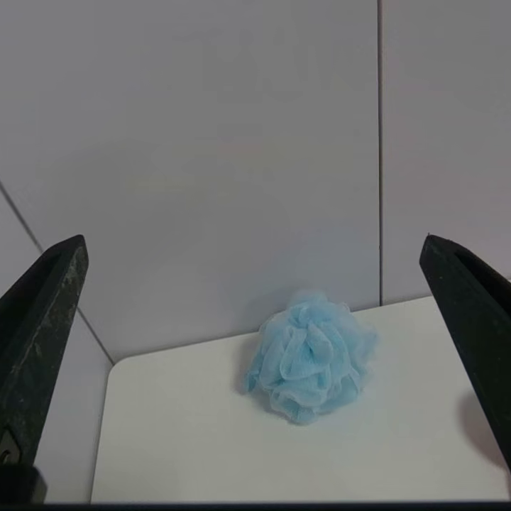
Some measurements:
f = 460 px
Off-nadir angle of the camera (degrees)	49°
